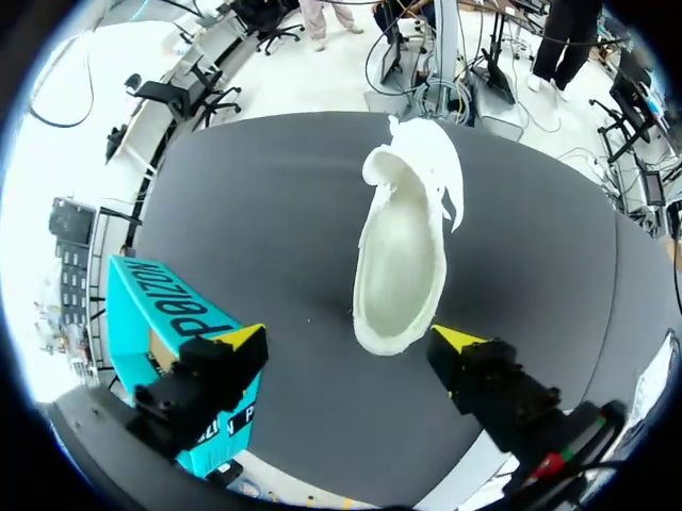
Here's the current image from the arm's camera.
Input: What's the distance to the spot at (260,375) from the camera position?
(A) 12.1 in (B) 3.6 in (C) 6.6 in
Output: A
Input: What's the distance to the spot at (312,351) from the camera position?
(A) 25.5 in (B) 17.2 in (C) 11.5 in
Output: C
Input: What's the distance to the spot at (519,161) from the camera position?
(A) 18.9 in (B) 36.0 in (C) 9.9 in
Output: C
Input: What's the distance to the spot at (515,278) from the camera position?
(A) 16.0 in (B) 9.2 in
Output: B
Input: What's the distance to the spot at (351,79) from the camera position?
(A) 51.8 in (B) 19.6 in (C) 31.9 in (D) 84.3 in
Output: A
